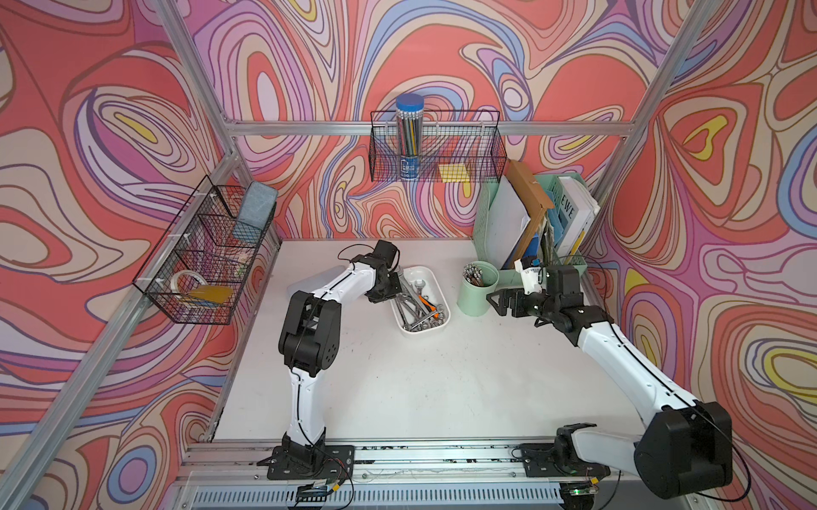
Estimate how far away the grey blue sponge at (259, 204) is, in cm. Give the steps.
Endpoints: (251, 224), (267, 185)
True size ≈ 11.3 cm
Size in the image = √((267 - 251)² + (224 - 185)²) = 42 px
Focal length ≈ 310 px
Depth = focal length · true size / size in the image = 310 · 11.3 / 42 = 83.4 cm
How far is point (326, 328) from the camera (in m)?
0.542
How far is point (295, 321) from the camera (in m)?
0.555
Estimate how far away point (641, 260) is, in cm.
90.5
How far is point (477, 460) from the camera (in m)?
0.763
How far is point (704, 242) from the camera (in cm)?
70.6
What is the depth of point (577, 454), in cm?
63.9
